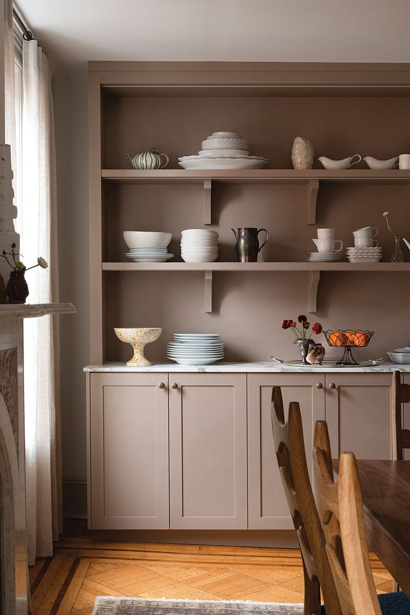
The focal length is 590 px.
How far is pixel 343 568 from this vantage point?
0.97 meters

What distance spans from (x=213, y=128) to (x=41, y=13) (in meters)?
1.16

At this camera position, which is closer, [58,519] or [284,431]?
[284,431]

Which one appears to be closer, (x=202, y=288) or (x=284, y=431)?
(x=284, y=431)

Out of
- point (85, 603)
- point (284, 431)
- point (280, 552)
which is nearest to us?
point (284, 431)

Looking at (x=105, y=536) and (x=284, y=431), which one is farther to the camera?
(x=105, y=536)

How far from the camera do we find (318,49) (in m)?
3.18

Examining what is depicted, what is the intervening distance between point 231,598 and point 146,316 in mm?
1643

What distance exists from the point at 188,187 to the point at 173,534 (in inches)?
79.0

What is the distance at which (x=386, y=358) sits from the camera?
139 inches

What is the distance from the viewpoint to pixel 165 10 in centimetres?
275

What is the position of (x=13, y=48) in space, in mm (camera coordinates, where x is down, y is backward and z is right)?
(-1145, -2588, -846)

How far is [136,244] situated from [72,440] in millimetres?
1280

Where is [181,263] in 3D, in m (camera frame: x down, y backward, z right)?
(-0.25, -3.27, -0.13)

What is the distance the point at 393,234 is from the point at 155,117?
1593 mm

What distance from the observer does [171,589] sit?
2689 mm

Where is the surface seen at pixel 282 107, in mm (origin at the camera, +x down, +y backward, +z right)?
(-1211, -3543, 470)

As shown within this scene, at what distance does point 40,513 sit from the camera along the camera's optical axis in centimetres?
299

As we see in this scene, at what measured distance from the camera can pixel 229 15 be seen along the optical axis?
9.20 ft

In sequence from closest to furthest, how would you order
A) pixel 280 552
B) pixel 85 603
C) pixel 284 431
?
1. pixel 284 431
2. pixel 85 603
3. pixel 280 552

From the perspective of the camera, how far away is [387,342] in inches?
140

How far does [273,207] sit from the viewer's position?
355 cm

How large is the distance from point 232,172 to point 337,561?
261cm
